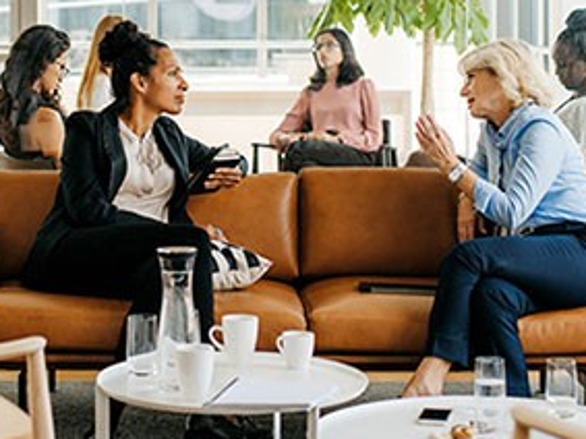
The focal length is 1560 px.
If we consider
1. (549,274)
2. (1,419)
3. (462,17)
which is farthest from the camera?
(462,17)

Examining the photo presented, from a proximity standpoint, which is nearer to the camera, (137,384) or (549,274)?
(137,384)

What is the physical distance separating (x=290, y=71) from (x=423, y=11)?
51cm

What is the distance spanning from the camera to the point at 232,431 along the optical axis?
4.52 meters

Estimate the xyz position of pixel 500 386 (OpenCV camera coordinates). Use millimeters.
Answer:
(448, 360, 3415)

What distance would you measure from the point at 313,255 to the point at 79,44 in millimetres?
1204

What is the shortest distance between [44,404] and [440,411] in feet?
3.10

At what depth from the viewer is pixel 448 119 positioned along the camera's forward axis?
18.1 feet

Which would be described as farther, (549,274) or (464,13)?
(464,13)

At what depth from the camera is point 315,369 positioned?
383 centimetres

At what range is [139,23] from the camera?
547 cm

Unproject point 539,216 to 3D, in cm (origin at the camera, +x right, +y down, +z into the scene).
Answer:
(74, -1, 469)

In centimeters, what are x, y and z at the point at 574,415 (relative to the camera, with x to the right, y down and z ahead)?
(61, 43, 345)

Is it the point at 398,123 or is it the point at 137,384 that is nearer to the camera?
the point at 137,384

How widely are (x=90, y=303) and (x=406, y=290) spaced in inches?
37.8

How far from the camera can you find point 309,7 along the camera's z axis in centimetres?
544

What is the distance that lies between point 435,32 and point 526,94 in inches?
31.3

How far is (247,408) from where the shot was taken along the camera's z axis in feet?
11.3

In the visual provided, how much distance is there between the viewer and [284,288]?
191 inches

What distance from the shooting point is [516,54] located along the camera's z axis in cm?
471

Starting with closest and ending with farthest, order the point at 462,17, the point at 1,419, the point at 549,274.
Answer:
the point at 1,419
the point at 549,274
the point at 462,17

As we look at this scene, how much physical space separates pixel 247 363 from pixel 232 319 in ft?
0.37

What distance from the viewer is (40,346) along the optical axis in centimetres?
319
